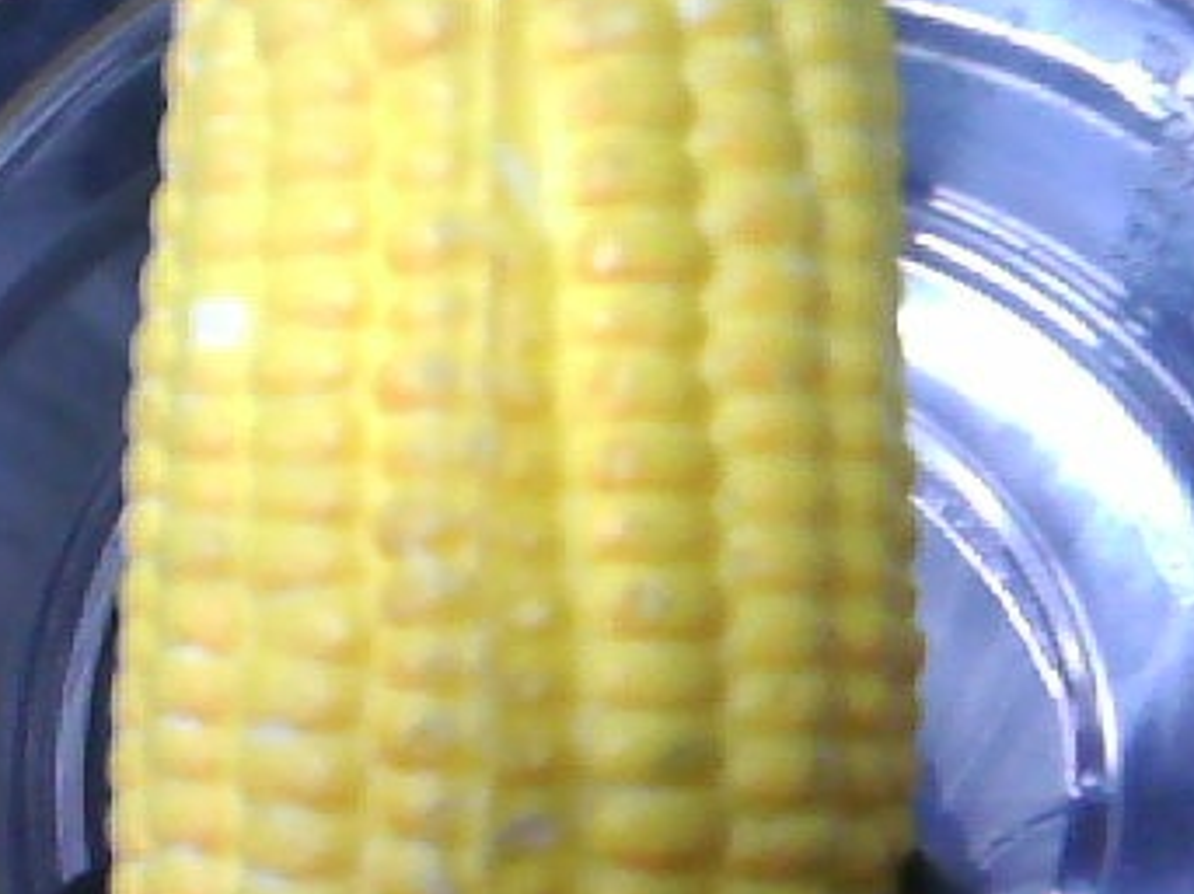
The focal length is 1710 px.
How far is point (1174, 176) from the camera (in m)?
0.22
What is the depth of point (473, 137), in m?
0.09
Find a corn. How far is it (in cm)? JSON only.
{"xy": [518, 710], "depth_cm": 8.9}
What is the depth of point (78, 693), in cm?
24.7
